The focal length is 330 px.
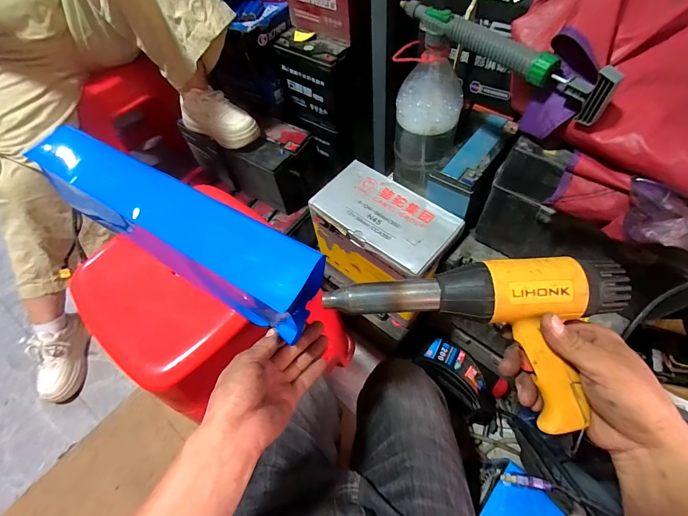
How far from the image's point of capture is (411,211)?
0.583 meters

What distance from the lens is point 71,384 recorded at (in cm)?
87.6

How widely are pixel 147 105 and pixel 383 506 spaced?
1.517 meters

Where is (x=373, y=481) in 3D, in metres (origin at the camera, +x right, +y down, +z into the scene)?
(0.043, 0.334, 0.495)

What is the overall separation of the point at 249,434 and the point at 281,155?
2.133ft

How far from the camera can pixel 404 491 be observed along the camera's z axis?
1.532ft

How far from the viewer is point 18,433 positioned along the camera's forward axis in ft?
2.776

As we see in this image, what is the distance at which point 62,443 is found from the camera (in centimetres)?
82.2

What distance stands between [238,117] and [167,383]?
0.625 meters

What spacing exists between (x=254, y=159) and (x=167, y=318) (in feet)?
1.586

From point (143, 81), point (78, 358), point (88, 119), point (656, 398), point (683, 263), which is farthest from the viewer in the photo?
point (143, 81)

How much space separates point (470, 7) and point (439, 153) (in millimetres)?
206

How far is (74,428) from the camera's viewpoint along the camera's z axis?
834 mm

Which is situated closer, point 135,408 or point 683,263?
point 683,263

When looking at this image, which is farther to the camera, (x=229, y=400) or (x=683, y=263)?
(x=683, y=263)

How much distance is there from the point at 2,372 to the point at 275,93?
108.1cm

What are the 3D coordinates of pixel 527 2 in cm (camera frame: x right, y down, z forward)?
(24.0, -33.4, 43.4)

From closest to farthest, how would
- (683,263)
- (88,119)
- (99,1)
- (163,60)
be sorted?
(683,263) → (99,1) → (163,60) → (88,119)

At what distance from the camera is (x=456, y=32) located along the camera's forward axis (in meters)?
0.414

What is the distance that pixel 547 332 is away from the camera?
0.296m

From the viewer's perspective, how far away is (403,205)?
59.2 centimetres

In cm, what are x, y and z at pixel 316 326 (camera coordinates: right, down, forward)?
(-3.6, 9.0, 44.0)

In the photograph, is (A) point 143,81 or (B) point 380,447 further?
(A) point 143,81
